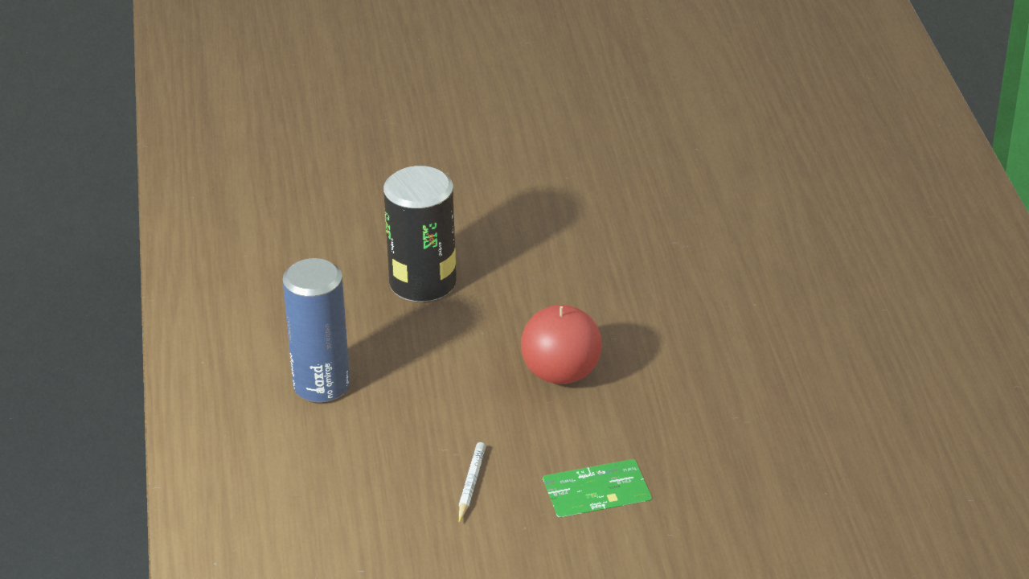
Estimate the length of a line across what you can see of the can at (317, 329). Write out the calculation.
Actual span: about 5.2 cm
Opposite edges: (288, 332), (345, 328)
Span in the image = sqrt((345 - 288)^2 + (332 - 328)^2) = 57 px
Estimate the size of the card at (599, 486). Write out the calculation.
Actual span: about 8.5 cm
Opposite edges: (550, 496), (643, 479)
Span in the image = sqrt((643 - 550)^2 + (496 - 479)^2) = 95 px
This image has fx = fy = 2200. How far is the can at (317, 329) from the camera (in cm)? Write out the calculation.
Distance from the camera = focal length * actual span / span in the image = 2200 * 5.2 / 57 = 200.7 cm
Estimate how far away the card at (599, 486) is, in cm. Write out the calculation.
Distance from the camera = focal length * actual span / span in the image = 2200 * 8.5 / 95 = 196.8 cm
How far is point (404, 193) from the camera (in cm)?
207.9
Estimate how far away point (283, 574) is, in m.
1.860
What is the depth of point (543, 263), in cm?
219.1
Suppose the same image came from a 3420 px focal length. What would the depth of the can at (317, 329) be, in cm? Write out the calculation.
Distance from the camera = focal length * actual span / span in the image = 3420 * 5.2 / 57 = 312.0 cm
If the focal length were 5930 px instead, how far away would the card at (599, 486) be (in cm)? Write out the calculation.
Distance from the camera = focal length * actual span / span in the image = 5930 * 8.5 / 95 = 530.6 cm
